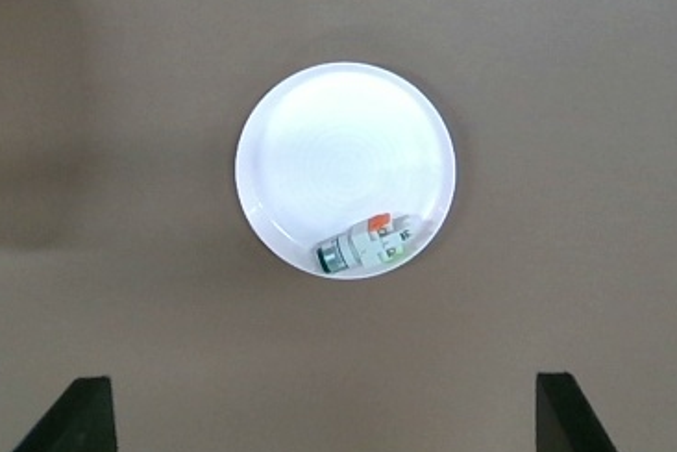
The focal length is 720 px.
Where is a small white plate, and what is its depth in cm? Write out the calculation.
Position in the image: (344, 145)
Endpoints: (235, 171), (454, 171)
Apparent span = 454 - 235 = 219 px
True span ≈ 18.3 cm
Depth = focal length × true span / apparent span = 720 × 18.3 / 219 = 60.2 cm
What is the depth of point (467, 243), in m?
0.621
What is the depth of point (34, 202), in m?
0.629
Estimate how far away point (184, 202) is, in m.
0.625
